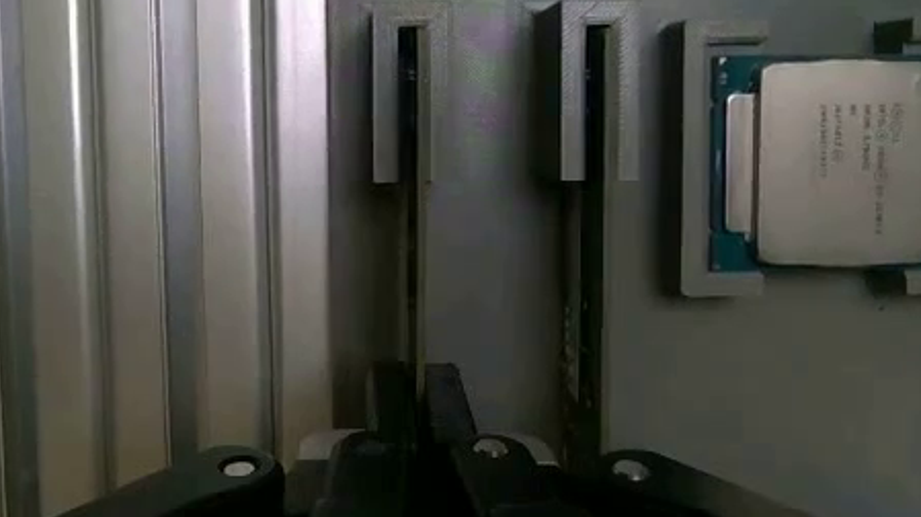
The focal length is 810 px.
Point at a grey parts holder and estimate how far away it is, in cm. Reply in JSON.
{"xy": [848, 399], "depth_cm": 18.0}
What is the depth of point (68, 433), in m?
0.188
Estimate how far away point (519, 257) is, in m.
0.179
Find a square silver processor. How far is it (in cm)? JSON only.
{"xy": [848, 193], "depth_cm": 16.3}
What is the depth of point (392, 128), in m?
0.162
